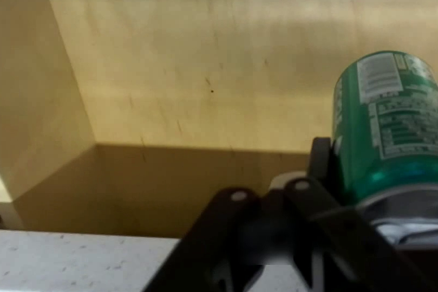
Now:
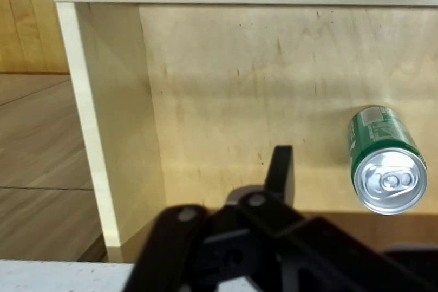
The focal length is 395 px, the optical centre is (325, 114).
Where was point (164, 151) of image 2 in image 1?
[81, 73]
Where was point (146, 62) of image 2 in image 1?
out of view
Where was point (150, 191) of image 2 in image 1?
[62, 127]
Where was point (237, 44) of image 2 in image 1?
out of view
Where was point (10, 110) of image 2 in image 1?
out of view
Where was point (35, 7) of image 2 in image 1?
out of view
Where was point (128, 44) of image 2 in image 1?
out of view
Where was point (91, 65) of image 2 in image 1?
out of view
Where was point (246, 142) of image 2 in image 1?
[188, 62]
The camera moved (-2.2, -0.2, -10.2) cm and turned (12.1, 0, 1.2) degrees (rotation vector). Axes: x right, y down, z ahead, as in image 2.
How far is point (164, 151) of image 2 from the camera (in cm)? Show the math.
Same point in image 1: (81, 73)
Lens distortion: small
Without the rotation = (81, 73) rotated by (-12.1, 0, -1.2) degrees = (81, 162)
Disparity in x = 81 - 164 = -83 px
Pixels from centre = 81 - 325 = -244 px
Depth = (focal length · move right - pixels from centre · move ahead) / disparity = (395 · (-2.2) - (-244) · (-10.2)) / (-83) = (-869 - 2488.8) / (-83) = -3357.8 / (-83) = 40.5 cm
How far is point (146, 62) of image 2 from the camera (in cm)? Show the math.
Same point in image 1: out of view, so can't triangulate
Estimated depth ≈ 37.2 cm
